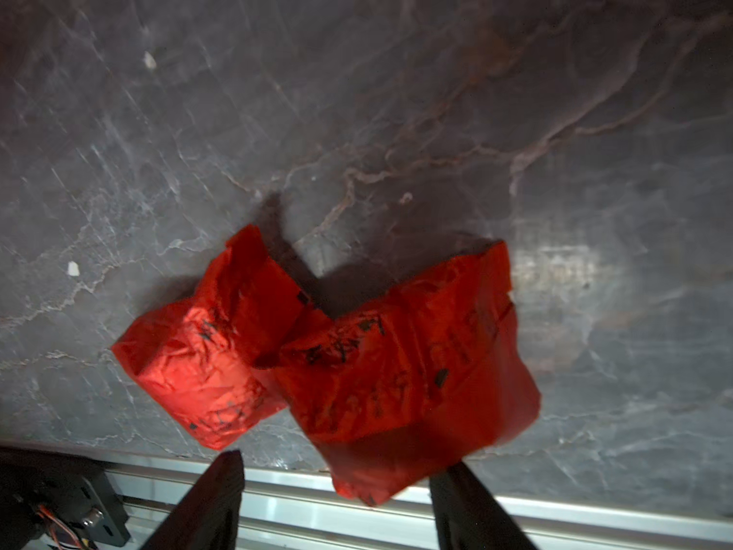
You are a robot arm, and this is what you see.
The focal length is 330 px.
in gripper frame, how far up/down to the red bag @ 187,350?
2.5 cm up.

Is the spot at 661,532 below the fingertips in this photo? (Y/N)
Y.

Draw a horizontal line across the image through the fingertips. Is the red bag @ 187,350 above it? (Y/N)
Y.

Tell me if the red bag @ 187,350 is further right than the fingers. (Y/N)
N.

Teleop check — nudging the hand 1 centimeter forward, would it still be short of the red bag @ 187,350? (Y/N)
Y.

